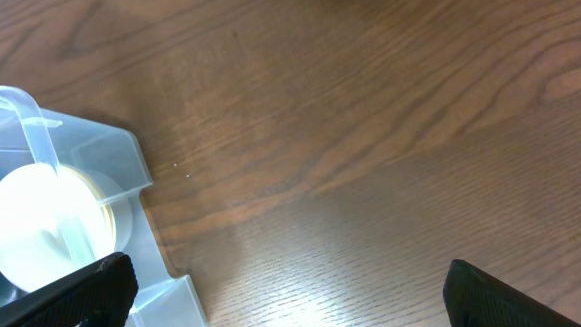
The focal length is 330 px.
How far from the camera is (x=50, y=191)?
208mm

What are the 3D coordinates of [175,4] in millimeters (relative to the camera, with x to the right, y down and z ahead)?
(-117, -162, 328)

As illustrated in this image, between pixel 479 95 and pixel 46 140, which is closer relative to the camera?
pixel 46 140

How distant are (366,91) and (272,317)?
0.242 m

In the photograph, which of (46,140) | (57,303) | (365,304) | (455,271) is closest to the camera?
(57,303)

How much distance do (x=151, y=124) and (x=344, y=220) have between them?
0.221 meters

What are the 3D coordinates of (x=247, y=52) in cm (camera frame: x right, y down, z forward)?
(-4.2, -11.0, 32.0)

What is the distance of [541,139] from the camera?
28.6 centimetres

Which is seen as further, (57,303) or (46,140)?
(46,140)

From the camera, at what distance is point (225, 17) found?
0.322 metres

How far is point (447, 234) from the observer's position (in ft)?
0.984

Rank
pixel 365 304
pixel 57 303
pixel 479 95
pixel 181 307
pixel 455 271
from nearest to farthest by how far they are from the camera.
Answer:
pixel 57 303 → pixel 455 271 → pixel 479 95 → pixel 365 304 → pixel 181 307

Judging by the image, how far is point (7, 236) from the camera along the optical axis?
0.944ft

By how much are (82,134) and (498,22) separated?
38.2 centimetres

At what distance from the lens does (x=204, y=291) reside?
1.103ft

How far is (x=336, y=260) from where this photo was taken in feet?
1.034

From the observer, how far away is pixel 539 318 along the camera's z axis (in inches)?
2.42

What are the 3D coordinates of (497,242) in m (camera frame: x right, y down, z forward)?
(0.187, 0.072, 0.294)

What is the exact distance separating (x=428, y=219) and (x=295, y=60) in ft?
0.641

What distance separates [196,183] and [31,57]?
0.238 metres

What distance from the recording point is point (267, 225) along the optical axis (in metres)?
0.324

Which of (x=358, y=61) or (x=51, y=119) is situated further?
(x=358, y=61)

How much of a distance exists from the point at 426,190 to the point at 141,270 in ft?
0.969
